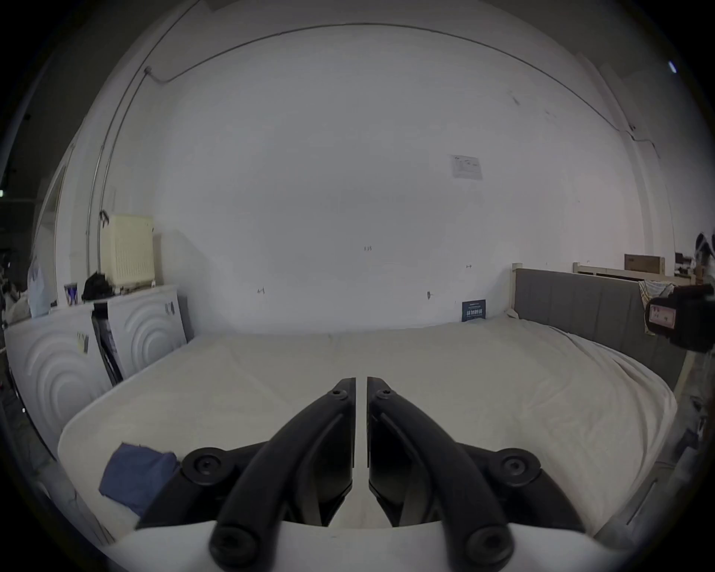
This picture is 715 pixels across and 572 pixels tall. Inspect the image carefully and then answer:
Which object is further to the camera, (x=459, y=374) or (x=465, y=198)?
(x=465, y=198)

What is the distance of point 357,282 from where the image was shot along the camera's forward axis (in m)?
1.178

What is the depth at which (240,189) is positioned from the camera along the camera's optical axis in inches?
43.03

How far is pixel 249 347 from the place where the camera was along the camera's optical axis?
3.040 ft

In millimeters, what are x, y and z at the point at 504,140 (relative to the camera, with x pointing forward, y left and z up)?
(1055, -1066, 1070)

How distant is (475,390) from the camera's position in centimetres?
52.1

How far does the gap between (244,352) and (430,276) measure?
1059 millimetres

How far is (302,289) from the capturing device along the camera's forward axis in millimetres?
1179

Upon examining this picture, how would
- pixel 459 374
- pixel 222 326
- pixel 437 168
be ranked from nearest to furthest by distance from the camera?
pixel 459 374 → pixel 437 168 → pixel 222 326

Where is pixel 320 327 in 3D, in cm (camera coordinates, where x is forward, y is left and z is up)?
(120.4, 21.5, -23.5)

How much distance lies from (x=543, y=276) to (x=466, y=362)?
2.249 ft

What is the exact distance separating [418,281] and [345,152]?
2.870 ft

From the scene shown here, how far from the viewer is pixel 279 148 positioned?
1062 mm

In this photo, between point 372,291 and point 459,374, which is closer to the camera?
point 459,374

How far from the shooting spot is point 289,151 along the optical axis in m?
1.068

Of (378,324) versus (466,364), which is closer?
(466,364)

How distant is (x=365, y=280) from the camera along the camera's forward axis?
3.861 ft

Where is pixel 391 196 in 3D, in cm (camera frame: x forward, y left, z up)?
(112.0, -19.2, 51.1)

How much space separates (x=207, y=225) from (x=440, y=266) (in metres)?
1.481

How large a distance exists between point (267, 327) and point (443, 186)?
4.471ft

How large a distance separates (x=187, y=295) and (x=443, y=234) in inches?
68.23

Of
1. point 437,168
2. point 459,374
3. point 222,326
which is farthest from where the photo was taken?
point 222,326

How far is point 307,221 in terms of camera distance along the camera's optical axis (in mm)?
1132
